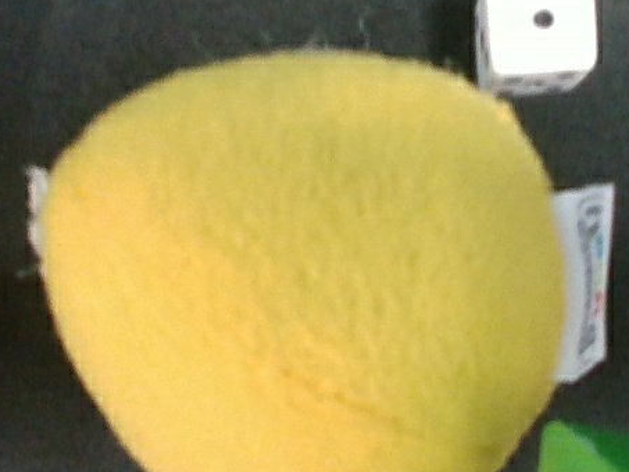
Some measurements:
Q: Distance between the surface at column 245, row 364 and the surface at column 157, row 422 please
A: 1.5 centimetres
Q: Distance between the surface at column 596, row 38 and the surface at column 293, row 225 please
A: 8.3 centimetres
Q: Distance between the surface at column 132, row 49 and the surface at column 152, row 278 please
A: 7.4 centimetres
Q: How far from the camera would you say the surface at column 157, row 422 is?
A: 9.5 centimetres
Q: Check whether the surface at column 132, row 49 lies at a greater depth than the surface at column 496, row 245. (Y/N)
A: Y
